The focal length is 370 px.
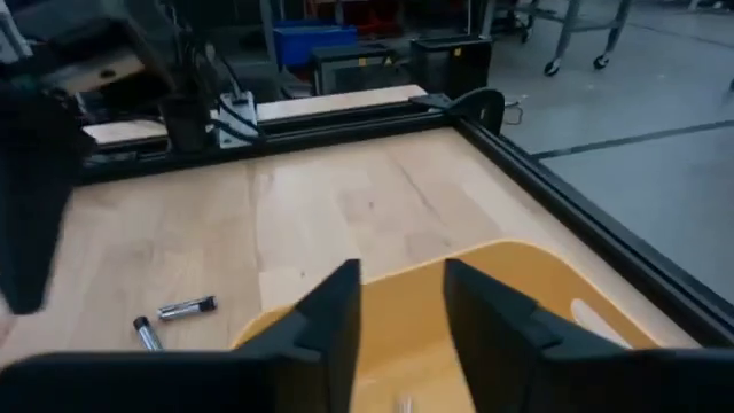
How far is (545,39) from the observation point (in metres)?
3.955

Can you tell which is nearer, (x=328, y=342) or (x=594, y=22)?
(x=328, y=342)

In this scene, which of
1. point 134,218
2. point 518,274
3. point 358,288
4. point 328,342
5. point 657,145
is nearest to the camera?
point 328,342

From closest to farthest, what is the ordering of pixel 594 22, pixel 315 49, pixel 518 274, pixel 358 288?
1. pixel 358 288
2. pixel 518 274
3. pixel 315 49
4. pixel 594 22

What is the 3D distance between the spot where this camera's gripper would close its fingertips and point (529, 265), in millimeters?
155

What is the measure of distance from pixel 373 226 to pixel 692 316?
25.8 centimetres

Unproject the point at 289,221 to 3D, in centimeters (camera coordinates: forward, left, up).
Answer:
(37.7, 8.0, -1.4)

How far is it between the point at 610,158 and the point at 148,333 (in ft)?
7.802

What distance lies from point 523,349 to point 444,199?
1.138ft

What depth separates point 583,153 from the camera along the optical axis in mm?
2116

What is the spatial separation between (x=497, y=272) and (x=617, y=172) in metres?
2.130

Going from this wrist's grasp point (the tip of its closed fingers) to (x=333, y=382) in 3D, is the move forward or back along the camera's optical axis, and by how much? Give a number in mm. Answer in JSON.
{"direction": "back", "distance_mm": 45}

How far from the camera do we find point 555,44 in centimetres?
383.5

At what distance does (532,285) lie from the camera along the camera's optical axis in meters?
0.236

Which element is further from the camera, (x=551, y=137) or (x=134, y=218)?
(x=551, y=137)

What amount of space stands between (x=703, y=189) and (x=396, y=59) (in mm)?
1706

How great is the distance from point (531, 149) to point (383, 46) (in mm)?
1039

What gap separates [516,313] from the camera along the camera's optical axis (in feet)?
0.235

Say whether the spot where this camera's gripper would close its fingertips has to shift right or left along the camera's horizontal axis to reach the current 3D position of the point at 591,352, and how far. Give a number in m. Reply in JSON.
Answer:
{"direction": "right", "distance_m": 0.024}

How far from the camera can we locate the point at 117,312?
29.1 cm

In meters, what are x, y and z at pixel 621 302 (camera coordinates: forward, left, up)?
(0.290, -0.199, -0.074)

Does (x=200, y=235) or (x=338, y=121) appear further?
(x=338, y=121)

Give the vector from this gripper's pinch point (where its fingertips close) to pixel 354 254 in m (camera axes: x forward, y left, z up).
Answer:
(0.230, 0.023, -0.023)

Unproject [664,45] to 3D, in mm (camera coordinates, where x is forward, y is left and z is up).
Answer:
(3802, -3060, 1684)

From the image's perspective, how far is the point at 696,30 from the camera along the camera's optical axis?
4213mm

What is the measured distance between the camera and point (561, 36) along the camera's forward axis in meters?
3.077

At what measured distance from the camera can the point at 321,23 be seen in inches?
100.73
